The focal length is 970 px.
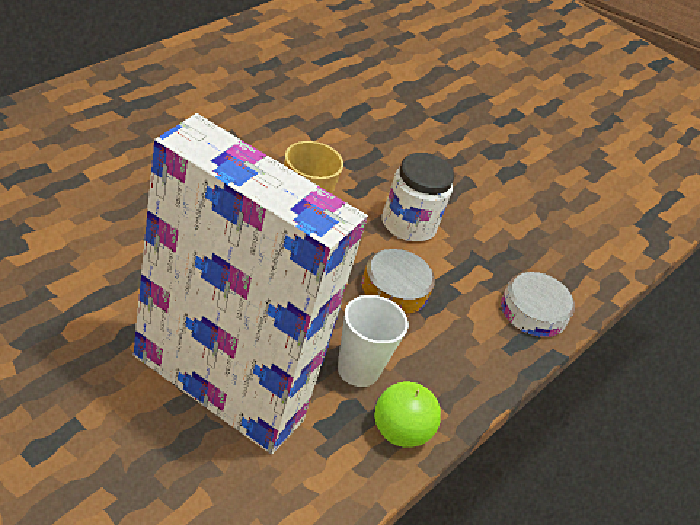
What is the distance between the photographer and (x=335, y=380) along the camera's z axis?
3.544ft

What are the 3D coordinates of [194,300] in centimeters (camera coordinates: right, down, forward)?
(-15.0, 3.7, 92.8)

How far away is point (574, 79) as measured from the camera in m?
1.669

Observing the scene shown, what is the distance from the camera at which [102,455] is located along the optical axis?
0.943 metres

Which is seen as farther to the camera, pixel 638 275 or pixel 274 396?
pixel 638 275

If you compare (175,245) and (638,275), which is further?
(638,275)

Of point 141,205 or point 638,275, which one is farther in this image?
point 638,275

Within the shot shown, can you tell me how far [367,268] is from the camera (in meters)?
1.176

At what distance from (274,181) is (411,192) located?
0.413 meters

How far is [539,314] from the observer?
117.8 cm

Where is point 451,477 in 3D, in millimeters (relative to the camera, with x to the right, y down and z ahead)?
(197, 418, 1891)

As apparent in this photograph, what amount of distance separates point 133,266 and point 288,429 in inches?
11.50

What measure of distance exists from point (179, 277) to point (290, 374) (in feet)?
0.466

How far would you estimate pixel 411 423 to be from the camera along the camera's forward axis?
993 millimetres

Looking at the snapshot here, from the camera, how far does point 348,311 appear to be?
104.6 cm

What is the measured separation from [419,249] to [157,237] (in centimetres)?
45.2

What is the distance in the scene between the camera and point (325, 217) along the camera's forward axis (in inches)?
32.07
